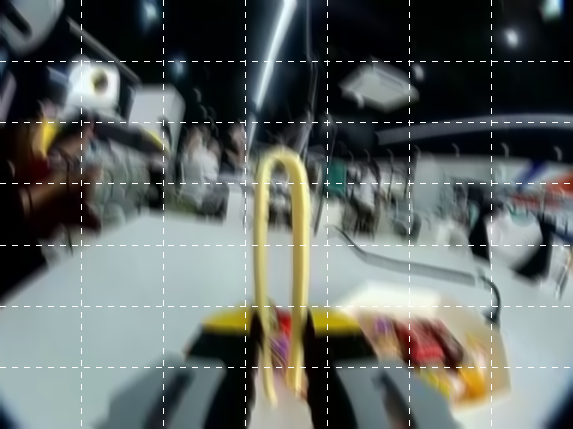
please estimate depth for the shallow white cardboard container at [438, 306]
roughly 0.22 meters
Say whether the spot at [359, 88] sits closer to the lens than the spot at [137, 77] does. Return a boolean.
true
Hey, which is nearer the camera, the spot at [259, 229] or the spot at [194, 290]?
the spot at [259, 229]
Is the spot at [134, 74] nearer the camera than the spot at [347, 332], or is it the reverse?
the spot at [347, 332]
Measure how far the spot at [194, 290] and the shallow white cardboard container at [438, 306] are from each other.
roughly 0.31 meters
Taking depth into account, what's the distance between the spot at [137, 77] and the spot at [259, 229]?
roughly 5.43 meters
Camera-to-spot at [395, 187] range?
roughly 5.24 meters
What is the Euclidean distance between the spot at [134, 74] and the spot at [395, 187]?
roughly 6.94 meters
